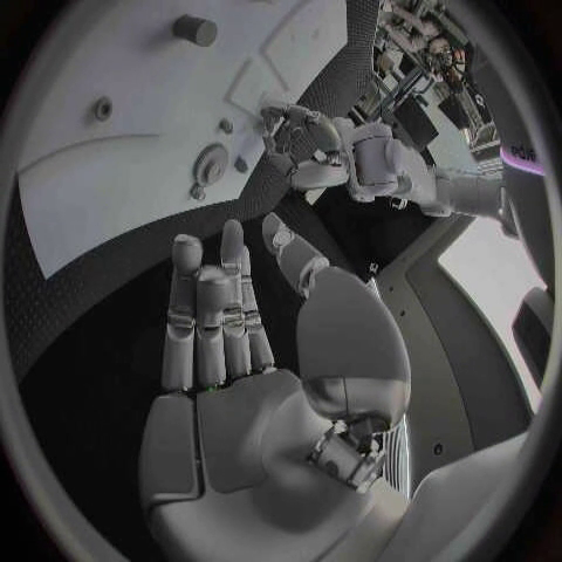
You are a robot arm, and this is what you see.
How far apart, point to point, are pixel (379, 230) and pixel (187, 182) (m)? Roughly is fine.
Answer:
2.73 m
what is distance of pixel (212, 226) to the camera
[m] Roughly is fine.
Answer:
0.38 m
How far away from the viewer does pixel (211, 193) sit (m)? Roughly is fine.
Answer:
0.27 m
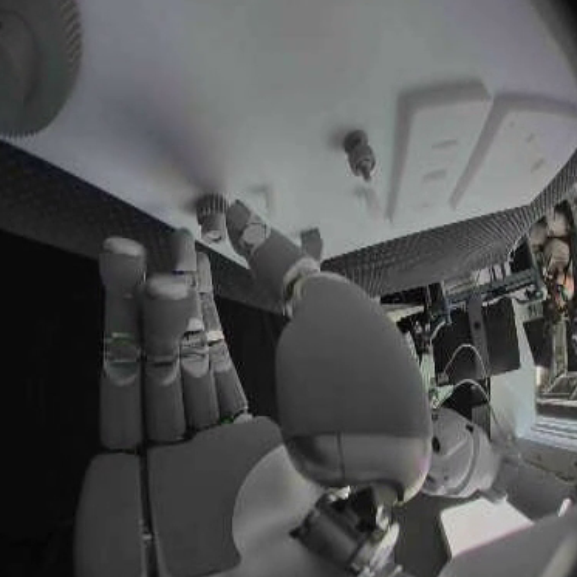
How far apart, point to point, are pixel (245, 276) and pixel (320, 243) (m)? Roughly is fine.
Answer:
0.14 m
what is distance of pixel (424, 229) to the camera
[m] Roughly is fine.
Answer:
0.22 m
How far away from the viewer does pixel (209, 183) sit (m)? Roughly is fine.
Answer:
0.11 m
